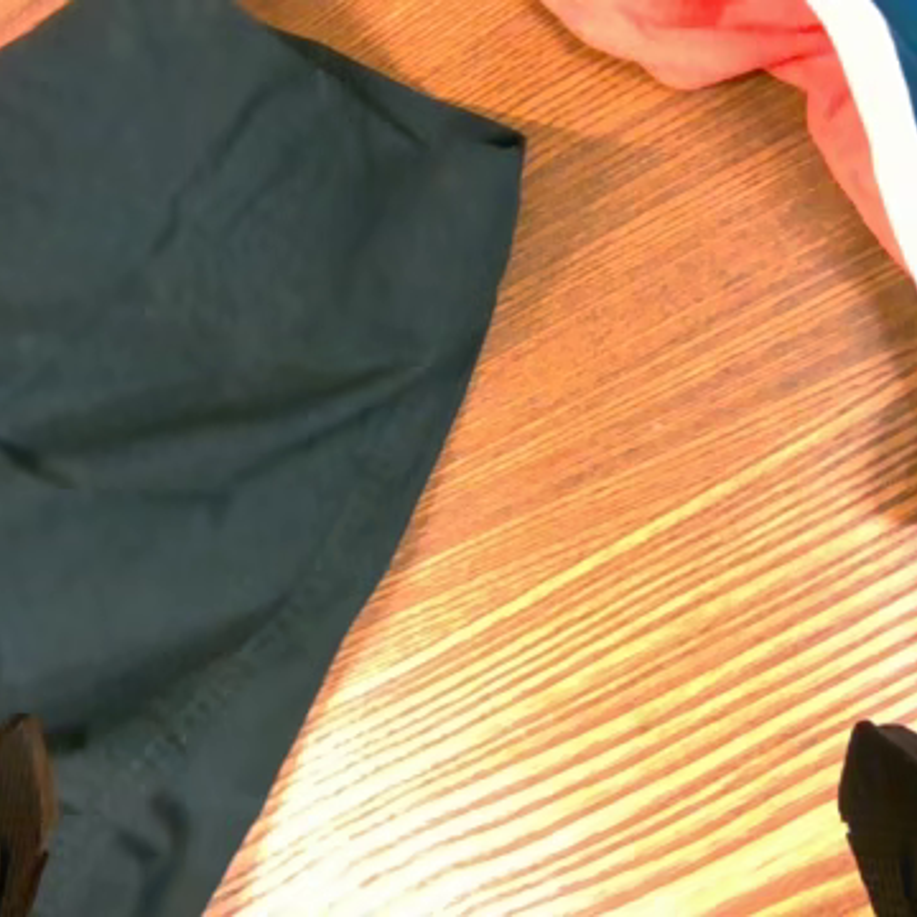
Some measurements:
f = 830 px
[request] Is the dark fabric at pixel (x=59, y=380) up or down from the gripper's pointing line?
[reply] down
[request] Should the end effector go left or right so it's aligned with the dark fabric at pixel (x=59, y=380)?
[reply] left
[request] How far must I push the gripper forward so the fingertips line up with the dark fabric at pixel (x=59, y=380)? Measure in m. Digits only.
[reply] 0.216
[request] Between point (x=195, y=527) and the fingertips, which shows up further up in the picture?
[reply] point (x=195, y=527)
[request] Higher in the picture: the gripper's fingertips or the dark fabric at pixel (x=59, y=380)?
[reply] the dark fabric at pixel (x=59, y=380)
